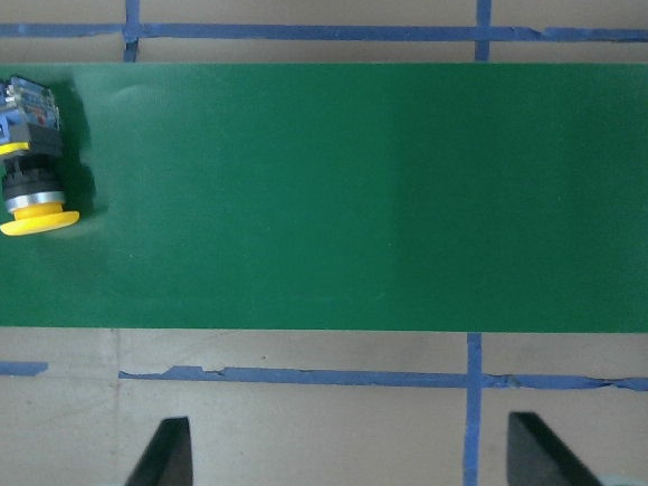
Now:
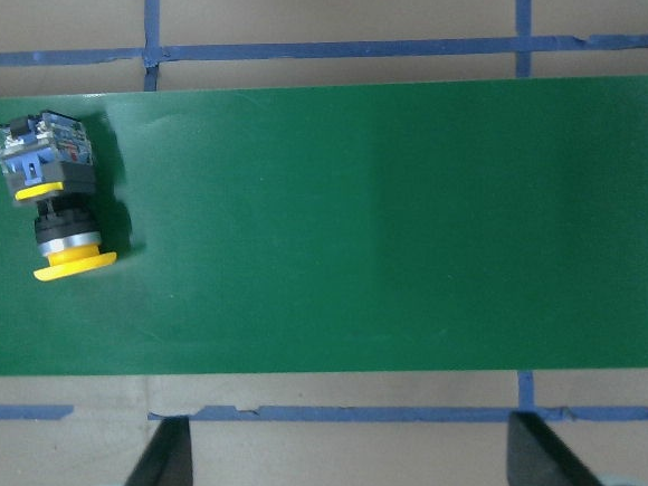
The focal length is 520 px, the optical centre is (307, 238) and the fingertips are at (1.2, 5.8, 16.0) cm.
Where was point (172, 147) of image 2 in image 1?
[136, 116]
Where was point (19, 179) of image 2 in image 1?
out of view
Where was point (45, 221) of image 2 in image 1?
[11, 179]
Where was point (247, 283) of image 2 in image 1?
[203, 245]
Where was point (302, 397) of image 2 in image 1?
[265, 359]
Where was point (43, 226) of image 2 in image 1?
[9, 183]
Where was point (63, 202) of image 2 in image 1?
[29, 162]
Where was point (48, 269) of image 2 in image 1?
[13, 223]
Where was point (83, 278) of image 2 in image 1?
[47, 235]
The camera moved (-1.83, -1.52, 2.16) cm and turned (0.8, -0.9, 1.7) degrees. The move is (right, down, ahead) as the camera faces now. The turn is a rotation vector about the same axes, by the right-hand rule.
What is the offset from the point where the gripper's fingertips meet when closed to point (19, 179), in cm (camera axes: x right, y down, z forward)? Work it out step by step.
Same point in image 1: out of view, so can't triangulate
Depth: about 25.9 cm
Right of the camera = (x - centre x) * depth / focal length = (19 - 307) * 25.9 / 520 = -14.3 cm
Down from the camera = (y - centre y) * depth / focal length = (179 - 238) * 25.9 / 520 = -2.9 cm
From the fingertips = (right, down, depth) - fingertips = (-14.3, -2.9, 25.9) - (1.2, 5.8, 16.0) = (-15.5, -8.7, 9.9) cm
Between the fingers? no
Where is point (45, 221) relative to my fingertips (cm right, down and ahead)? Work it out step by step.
Same point in image 1: (11, 179)
Lens distortion: small
With the camera's turn undone = (11, 179) rotated by (-0.8, 0.9, -1.7) degrees = (21, 195)
Shift in y = 195 - 221 = -26 px
Pixels from centre = 195 - 238 = -43 px
Depth = (focal length * move down - pixels from centre * move ahead) / shift = (520 * (-1.52) - (-43) * 2.16) / (-26) = (-790.4 - (-92.88)) / (-26) = -697.52 / (-26) = 26.8 cm
Right of the camera = (x - centre x) * depth / focal length = (45 - 307) * 26.8 / 520 = -13.5 cm
Down from the camera = (y - centre y) * depth / focal length = (221 - 238) * 26.8 / 520 = -0.9 cm
From the fingertips = (right, down, depth) - fingertips = (-13.5, -0.9, 26.8) - (1.2, 5.8, 16.0) = (-14.7, -6.7, 10.8) cm
Between the fingers? no
